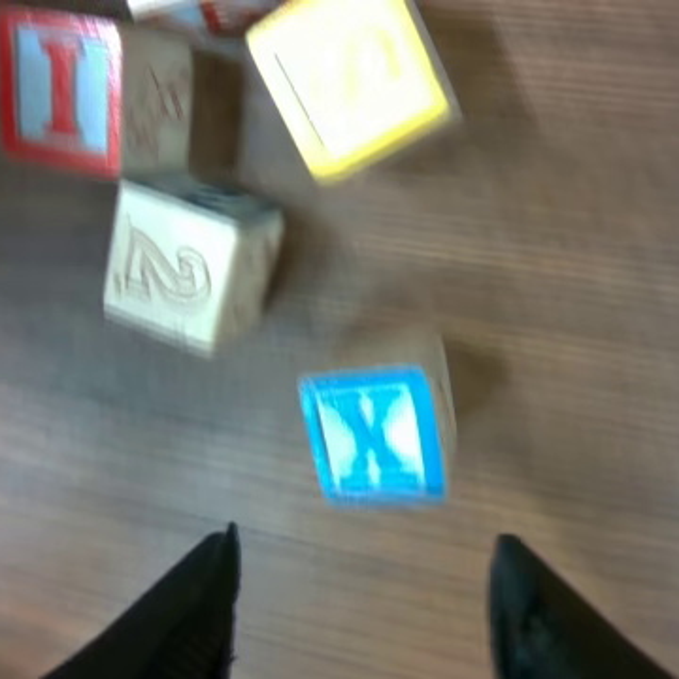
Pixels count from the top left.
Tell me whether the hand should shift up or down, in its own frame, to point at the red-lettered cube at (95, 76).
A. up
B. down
A.
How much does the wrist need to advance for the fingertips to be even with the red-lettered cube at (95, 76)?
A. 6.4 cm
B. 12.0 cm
A.
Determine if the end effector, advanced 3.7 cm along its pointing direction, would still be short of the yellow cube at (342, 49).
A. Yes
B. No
A.
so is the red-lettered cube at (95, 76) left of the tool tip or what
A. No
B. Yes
B.
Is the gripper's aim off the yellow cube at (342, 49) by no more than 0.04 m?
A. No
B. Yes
A.
